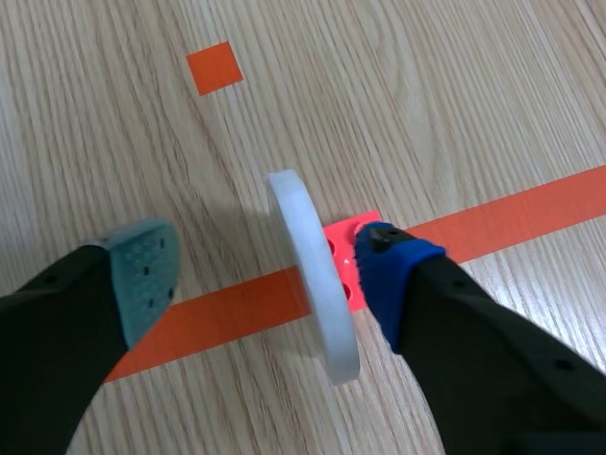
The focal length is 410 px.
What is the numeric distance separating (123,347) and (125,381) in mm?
51

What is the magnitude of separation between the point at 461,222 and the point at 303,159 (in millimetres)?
71

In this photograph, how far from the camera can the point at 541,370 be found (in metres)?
0.066

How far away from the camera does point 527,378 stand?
0.220 ft

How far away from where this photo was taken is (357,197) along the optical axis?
0.555 feet

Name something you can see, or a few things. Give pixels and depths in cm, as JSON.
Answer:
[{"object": "brick", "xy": [343, 252], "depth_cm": 15.8}, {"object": "disc", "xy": [316, 281], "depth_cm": 9.1}]

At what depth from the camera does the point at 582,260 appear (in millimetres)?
168

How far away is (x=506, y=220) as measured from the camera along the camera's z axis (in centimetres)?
17.0

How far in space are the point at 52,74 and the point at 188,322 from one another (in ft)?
0.400

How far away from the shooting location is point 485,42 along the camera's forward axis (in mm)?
184

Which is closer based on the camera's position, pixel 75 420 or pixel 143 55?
pixel 75 420

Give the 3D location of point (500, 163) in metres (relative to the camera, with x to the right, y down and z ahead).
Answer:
(0.085, -0.027, 0.174)

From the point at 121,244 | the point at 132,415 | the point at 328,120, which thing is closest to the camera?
the point at 121,244

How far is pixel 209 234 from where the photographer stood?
6.46 inches

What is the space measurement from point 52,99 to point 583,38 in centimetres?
24.1

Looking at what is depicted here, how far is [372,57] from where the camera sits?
0.593 feet

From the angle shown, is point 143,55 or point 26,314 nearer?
point 26,314

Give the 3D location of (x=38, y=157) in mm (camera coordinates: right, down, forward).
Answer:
(-110, -29, 167)
